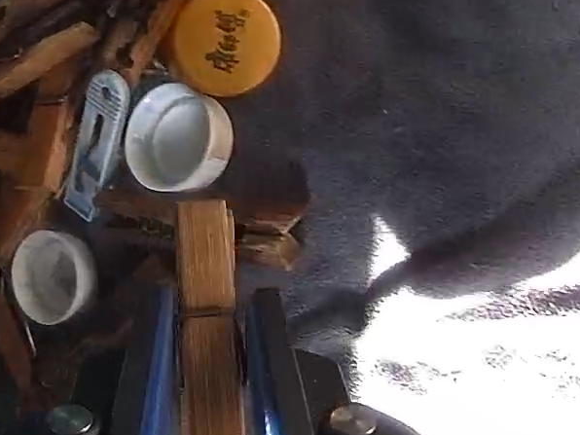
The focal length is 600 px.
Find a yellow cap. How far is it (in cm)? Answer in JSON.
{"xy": [227, 40], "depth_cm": 14.4}
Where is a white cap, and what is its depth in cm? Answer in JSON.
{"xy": [178, 137], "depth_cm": 15.3}
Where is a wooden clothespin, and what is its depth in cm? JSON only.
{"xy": [210, 340], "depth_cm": 11.7}
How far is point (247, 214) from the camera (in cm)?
14.8
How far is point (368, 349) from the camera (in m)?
0.13
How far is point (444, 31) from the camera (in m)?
0.13
